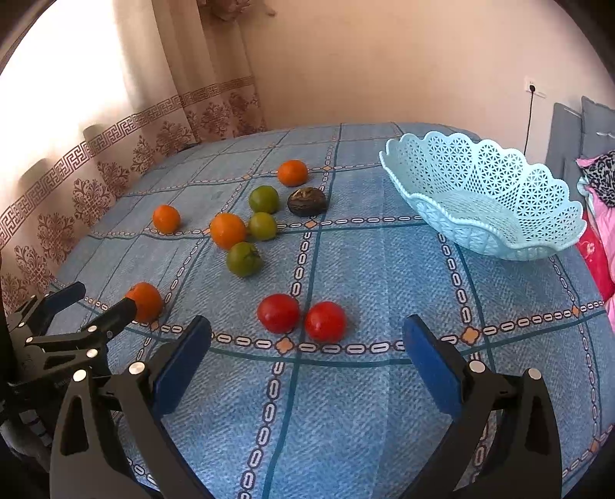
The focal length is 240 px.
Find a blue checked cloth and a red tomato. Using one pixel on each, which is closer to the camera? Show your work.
Blue checked cloth: pixel (276, 416), depth ≈ 11.7 cm
Red tomato: pixel (278, 311), depth ≈ 15.0 cm
Compare the depths: 11.7 < 15.0
Closer to the camera: blue checked cloth
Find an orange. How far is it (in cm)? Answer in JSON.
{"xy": [227, 229], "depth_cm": 21.9}
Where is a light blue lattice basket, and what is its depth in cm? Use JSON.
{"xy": [498, 205], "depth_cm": 19.7}
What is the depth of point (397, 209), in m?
0.232
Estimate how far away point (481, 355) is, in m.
0.108
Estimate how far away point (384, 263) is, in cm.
18.5
